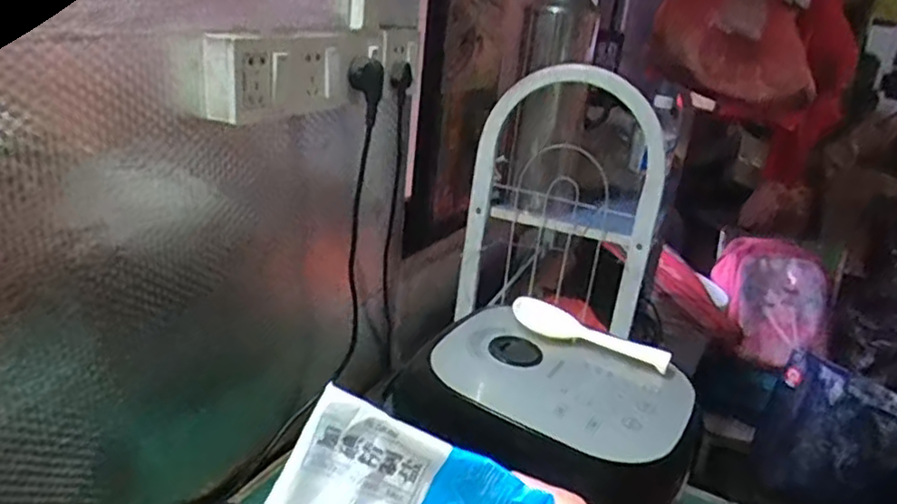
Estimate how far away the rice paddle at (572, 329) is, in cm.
82.2
